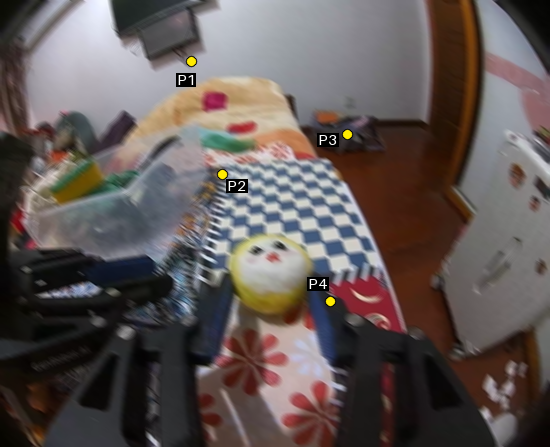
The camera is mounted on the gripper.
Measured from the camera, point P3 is 1.193 m away.
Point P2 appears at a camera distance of 0.260 m.
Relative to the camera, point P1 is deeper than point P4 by 0.987 m.
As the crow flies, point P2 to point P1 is 1.457 m.
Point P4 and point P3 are 1.354 m apart.
